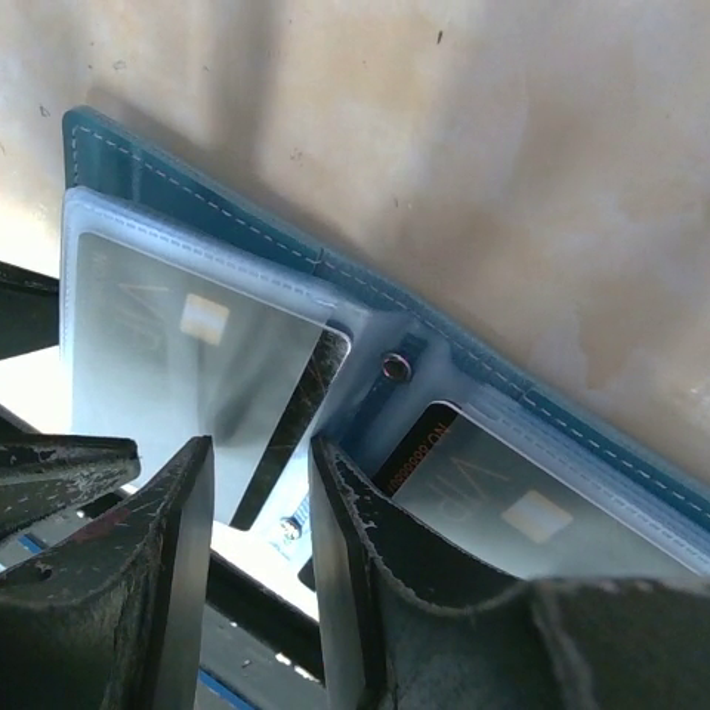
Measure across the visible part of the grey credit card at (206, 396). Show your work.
Real span ≈ 5.3 cm
Edge pixels: (71, 342), (300, 434)
Apparent span = √((300 − 71)² + (434 − 342)²) = 247 px
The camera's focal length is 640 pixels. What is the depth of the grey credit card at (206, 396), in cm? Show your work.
Distance from the camera = focal length × real span / apparent span = 640 × 5.3 / 247 = 13.7 cm
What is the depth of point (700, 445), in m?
0.10
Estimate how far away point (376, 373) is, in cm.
12.3
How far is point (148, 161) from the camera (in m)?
0.12
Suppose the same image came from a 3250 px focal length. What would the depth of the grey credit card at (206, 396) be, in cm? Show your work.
Distance from the camera = focal length × real span / apparent span = 3250 × 5.3 / 247 = 69.7 cm
